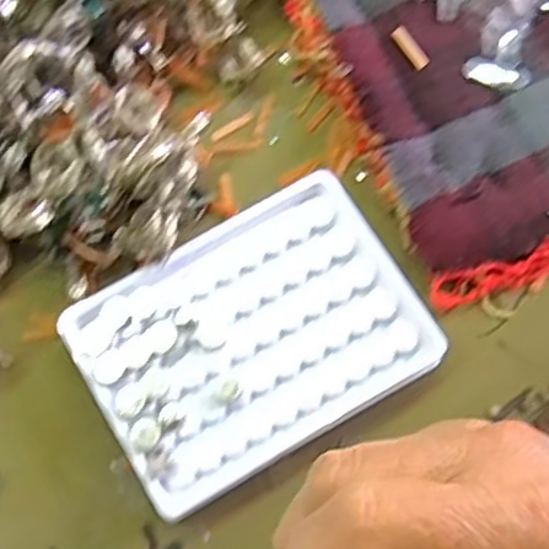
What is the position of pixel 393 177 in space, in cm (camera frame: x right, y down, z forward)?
(5.1, -4.1, 34.0)

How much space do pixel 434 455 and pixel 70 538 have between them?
16.8 cm

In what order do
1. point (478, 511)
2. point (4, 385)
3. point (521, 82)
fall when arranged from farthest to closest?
point (521, 82) > point (4, 385) > point (478, 511)

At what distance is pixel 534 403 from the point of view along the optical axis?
32.0 cm

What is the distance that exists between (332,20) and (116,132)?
110 millimetres

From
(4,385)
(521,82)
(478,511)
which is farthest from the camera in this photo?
(521,82)

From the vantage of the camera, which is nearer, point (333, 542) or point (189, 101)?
point (333, 542)

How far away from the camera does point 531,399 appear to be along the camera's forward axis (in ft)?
1.050

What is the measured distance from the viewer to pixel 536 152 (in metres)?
0.342

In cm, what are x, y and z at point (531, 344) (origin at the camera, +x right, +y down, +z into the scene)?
(10.8, 3.0, 32.8)

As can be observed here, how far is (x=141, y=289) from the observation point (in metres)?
0.316

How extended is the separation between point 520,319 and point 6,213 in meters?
0.215

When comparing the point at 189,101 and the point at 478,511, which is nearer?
the point at 478,511

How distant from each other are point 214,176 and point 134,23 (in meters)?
0.072

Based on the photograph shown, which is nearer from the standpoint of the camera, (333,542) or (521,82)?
(333,542)

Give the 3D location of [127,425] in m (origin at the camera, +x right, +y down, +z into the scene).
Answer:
(-0.057, 0.059, 0.296)

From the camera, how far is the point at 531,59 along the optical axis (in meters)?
0.357

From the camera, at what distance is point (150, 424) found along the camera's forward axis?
296mm

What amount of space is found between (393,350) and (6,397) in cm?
16.0

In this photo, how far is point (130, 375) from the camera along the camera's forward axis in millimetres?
303

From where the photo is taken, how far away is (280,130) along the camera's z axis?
1.184ft

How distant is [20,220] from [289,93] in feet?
0.455

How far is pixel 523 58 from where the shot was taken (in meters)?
0.356
